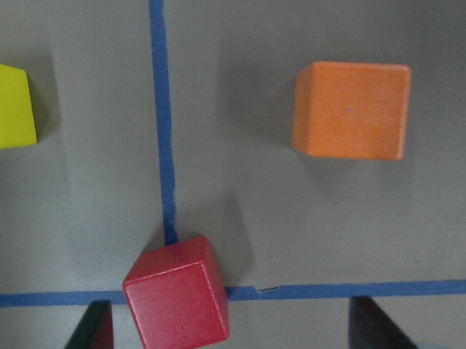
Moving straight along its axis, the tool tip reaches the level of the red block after 5.6 cm.
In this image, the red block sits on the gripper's left.
